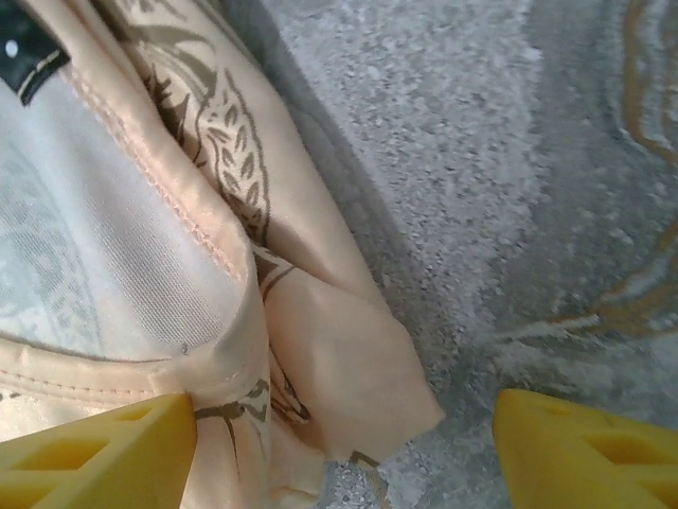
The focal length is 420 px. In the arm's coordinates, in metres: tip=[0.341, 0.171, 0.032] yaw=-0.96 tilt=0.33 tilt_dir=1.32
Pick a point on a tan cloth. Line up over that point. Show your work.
Tan cloth: pixel (309, 381)
Where the gripper would land: (345, 411)
Offset right in the image ≈ -0.007 m
Offset up in the image ≈ 0.009 m
Image right, in the arm's axes = (cos(yaw), sin(yaw)) = (cos(-0.96), sin(-0.96)) = (0.574, -0.819)
Image up, in the arm's axes = (-sin(yaw), cos(yaw)) = (0.819, 0.574)
Move = offset right × image right + offset up × image up = -0.007 × (0.574, -0.819) + 0.009 × (0.819, 0.574) = (0.003, 0.011) m
Goal = tip + move = (0.341, 0.171) + (0.003, 0.011) = (0.344, 0.182) m
Length of the move = √(0.003² + 0.011²) = 0.011 m
Already lined up (within 0.02 m)? 0.011 < 0.02, so yes
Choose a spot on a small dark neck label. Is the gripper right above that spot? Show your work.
Small dark neck label: pixel (32, 55)
Where the gripper would land: (345, 411)
Offset right in the image ≈ -0.065 m
Offset up in the image ≈ 0.080 m
Image right, in the arm's axes = (cos(yaw), sin(yaw)) = (cos(-0.96), sin(-0.96)) = (0.574, -0.819)
Image up, in the arm's axes = (-sin(yaw), cos(yaw)) = (0.819, 0.574)
Move = offset right × image right + offset up × image up = -0.065 × (0.574, -0.819) + 0.080 × (0.819, 0.574) = (0.028, 0.099) m
Goal = tip + move = (0.341, 0.171) + (0.028, 0.099) = (0.369, 0.270) m
Length of the move = √(0.028² + 0.099²) = 0.103 m
Lined up (within 0.02 m)? 0.103 ≥ 0.02, so no
